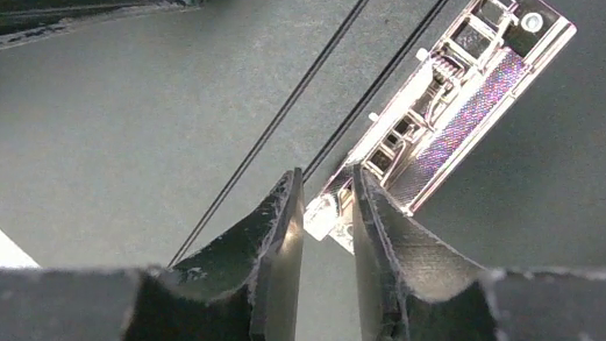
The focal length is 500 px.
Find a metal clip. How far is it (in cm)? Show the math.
Position in the image: (500, 41)
Edges: (399, 91), (468, 153)
Apparent size = √((468 − 399)² + (153 − 91)²) = 93 px
Real size ≈ 2.9 cm
Distance from the camera = focal length × real size ÷ apparent size = 500 × 2.9 ÷ 93 = 15.6 cm
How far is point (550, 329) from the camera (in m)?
0.031
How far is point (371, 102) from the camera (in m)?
0.164
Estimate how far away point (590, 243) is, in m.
0.152
